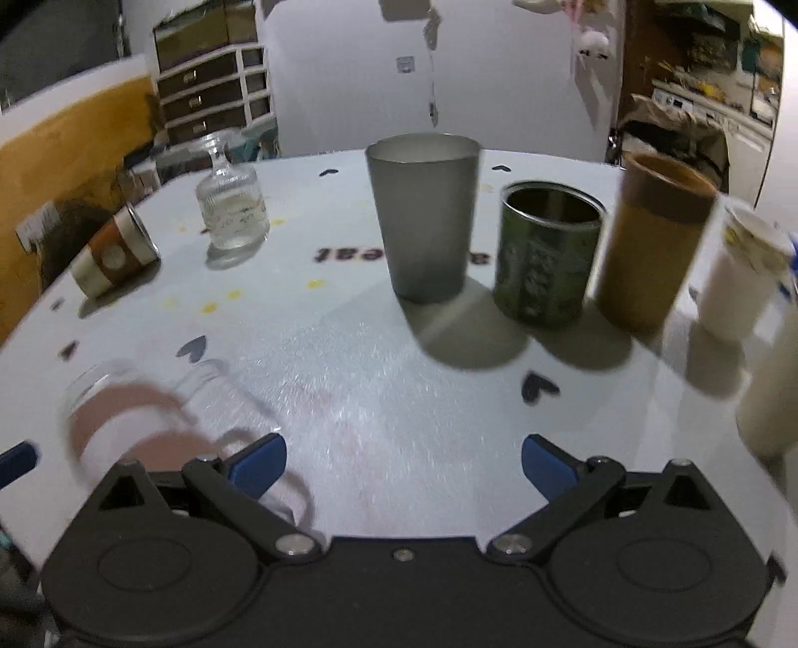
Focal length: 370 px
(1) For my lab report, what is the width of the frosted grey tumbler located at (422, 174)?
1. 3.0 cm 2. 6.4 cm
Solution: 2. 6.4 cm
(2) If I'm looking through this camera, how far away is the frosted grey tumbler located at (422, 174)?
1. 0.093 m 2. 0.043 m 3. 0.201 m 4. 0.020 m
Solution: 3. 0.201 m
